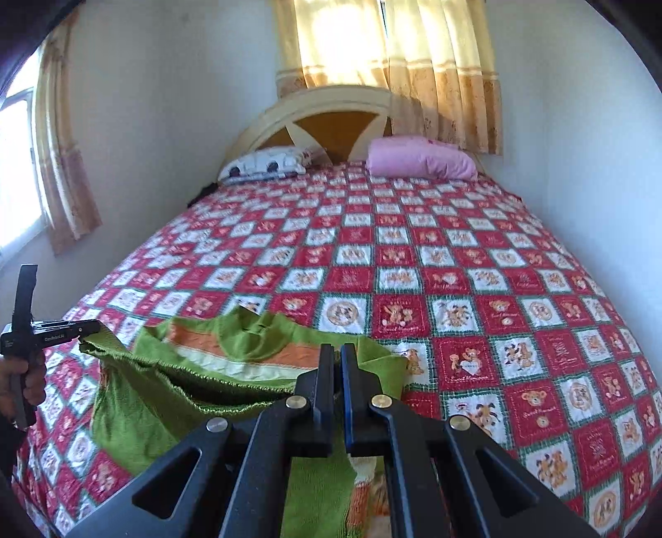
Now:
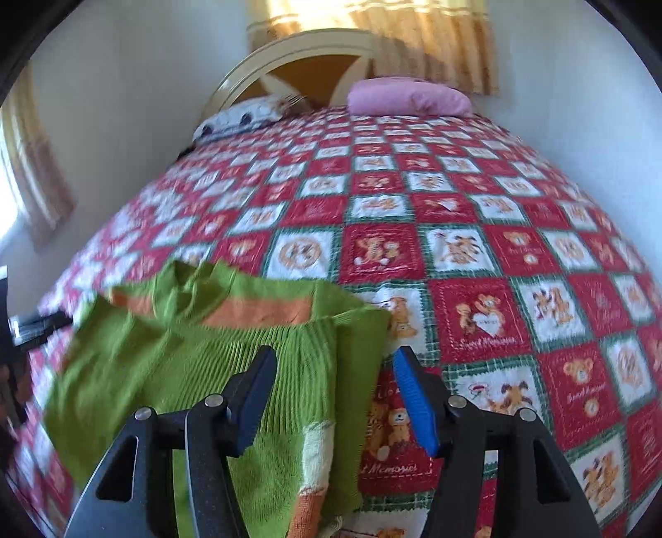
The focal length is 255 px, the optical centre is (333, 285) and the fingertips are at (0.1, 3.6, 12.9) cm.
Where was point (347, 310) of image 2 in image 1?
[380, 357]
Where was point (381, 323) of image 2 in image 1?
[402, 365]
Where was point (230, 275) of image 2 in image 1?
[290, 325]
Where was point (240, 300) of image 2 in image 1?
[301, 345]
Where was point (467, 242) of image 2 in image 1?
[461, 310]
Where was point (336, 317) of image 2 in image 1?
[373, 361]
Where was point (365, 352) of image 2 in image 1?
[392, 384]
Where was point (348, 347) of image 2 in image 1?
[382, 380]
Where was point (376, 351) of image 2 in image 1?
[399, 383]
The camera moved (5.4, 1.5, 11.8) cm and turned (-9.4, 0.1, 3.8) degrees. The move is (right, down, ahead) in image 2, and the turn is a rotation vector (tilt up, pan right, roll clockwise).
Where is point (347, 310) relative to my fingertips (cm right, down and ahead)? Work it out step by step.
Same point in image 1: (380, 357)
Lens distortion: too large to triangulate
Depth by eye ≈ 21.8 cm
Right of the camera = (x − centre x) × depth ÷ focal length = (347 − 333) × 21.8 ÷ 255 = 1.2 cm
Down from the camera = (y − centre y) × depth ÷ focal length = (310 − 285) × 21.8 ÷ 255 = 2.1 cm
Offset = (right, down, depth) − fingertips = (1.2, 2.1, 21.8) − (0.1, 3.6, 12.9) = (1.1, -1.5, 8.9) cm
Would closing now pinch that exact spot? no
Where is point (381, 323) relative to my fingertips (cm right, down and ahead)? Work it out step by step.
Same point in image 1: (402, 365)
Lens distortion: too large to triangulate
Depth by eye ≈ 19.1 cm
Right of the camera = (x − centre x) × depth ÷ focal length = (381 − 333) × 19.1 ÷ 255 = 3.6 cm
Down from the camera = (y − centre y) × depth ÷ focal length = (323 − 285) × 19.1 ÷ 255 = 2.8 cm
Offset = (right, down, depth) − fingertips = (3.6, 2.8, 19.1) − (0.1, 3.6, 12.9) = (3.5, -0.8, 6.2) cm
Would closing now pinch that exact spot? no
